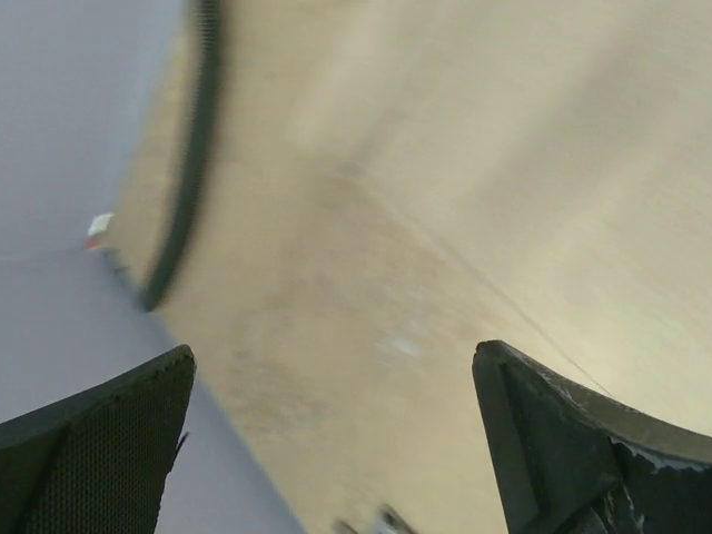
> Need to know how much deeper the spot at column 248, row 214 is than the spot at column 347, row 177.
approx. 6.5 cm
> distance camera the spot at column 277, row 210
approx. 39.5 cm
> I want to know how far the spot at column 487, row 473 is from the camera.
approx. 32.2 cm
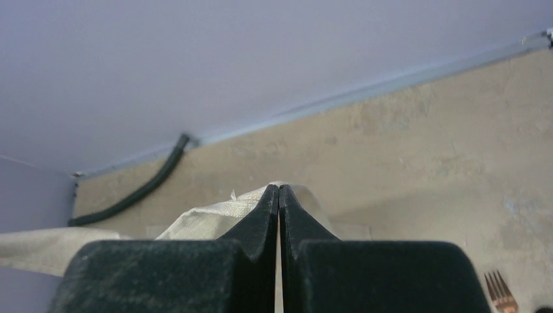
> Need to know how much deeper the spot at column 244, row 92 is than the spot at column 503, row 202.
approx. 12.2 cm
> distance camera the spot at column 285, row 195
approx. 12.4 cm
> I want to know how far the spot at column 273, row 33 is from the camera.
approx. 43.9 cm
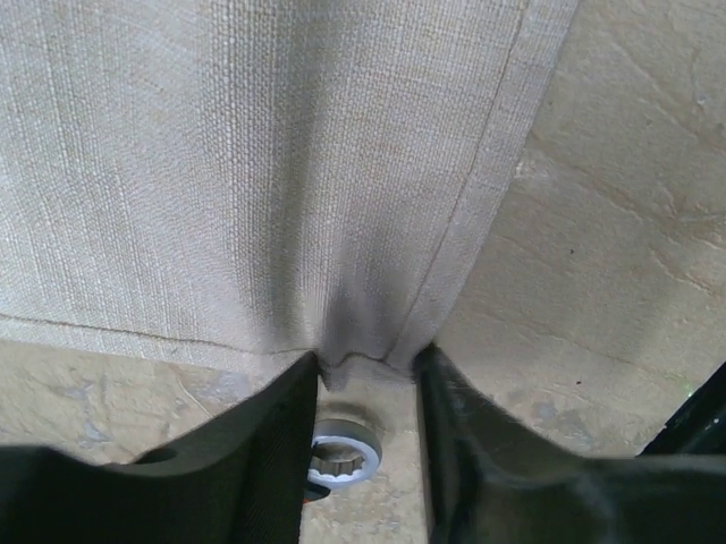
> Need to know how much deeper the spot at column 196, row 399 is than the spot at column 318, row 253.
approx. 4.0 cm
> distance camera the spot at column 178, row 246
approx. 12.7 cm
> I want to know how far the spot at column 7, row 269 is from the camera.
approx. 13.6 cm
